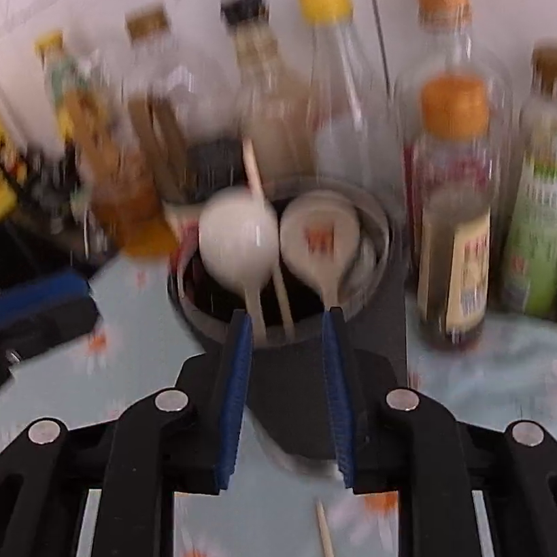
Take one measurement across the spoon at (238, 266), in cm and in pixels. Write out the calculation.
Actual size ≈ 3.7 cm
Endpoints: (205, 266), (276, 266)
Size in pixels = 276 − 205 = 71 px
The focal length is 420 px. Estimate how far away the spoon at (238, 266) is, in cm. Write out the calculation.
Distance from the camera = focal length × actual size / size in pixels = 420 × 3.7 / 71 = 21.9 cm
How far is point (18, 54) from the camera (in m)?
0.560
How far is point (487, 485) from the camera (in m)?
0.061
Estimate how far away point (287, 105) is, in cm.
29.4
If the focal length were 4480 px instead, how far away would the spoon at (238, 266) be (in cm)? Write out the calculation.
Distance from the camera = focal length × actual size / size in pixels = 4480 × 3.7 / 71 = 233.5 cm
